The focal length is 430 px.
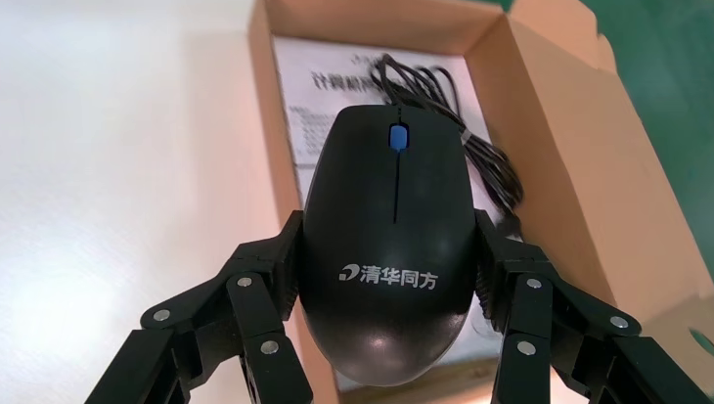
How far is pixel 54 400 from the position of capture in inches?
7.05

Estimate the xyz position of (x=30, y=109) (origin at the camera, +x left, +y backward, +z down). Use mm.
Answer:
(163, -216, -46)

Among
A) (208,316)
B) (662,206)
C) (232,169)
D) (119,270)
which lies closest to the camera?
(208,316)

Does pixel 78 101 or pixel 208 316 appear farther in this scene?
pixel 78 101

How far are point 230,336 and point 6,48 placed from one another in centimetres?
21.3

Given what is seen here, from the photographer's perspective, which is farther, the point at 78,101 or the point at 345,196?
the point at 78,101

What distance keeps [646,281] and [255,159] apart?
0.261m

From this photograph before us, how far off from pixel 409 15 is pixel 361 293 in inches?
7.91

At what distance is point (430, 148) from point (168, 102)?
175 mm

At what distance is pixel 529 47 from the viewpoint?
0.934 ft

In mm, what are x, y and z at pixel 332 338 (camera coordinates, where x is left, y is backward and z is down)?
(8, -128, 41)

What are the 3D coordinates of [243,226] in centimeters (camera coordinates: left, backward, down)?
(6.4, -24.1, 1.4)

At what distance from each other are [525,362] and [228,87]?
240mm

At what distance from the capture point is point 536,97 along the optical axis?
272mm

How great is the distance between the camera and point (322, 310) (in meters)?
0.128

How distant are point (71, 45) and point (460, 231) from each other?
0.766 feet

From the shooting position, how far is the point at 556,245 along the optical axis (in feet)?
0.865

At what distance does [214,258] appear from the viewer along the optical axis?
0.228m

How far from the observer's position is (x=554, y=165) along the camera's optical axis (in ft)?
0.870

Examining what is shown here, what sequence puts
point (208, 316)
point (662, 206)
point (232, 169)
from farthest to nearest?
1. point (662, 206)
2. point (232, 169)
3. point (208, 316)

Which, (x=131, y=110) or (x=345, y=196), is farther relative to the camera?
(x=131, y=110)

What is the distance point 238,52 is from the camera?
281mm

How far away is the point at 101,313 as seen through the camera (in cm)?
19.7
